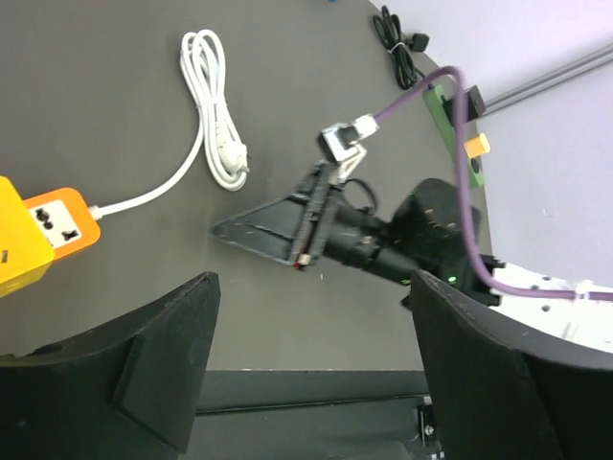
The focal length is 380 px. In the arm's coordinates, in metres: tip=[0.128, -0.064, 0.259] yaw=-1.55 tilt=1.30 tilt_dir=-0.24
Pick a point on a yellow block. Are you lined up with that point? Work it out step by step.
Yellow block: at (26, 253)
Going straight down, the gripper lands at: (124, 320)
Gap right in the picture ~ -0.085 m
Gap up in the picture ~ 0.028 m
Picture right, in the arm's axes = (cos(yaw), sin(yaw)) = (cos(-1.55), sin(-1.55)) = (0.021, -1.000)
Picture up, in the arm's axes = (-sin(yaw), cos(yaw)) = (1.000, 0.021)
Move = gap right * picture right + gap up * picture up = -0.085 * (0.021, -1.000) + 0.028 * (1.000, 0.021) = (0.026, 0.086) m
Target = tip + move = (0.128, -0.064) + (0.026, 0.086) = (0.154, 0.022) m
Length of the move = sqrt(0.026**2 + 0.086**2) = 0.090 m
Lined up (within 0.02 m)? 0.090 >= 0.02, so no
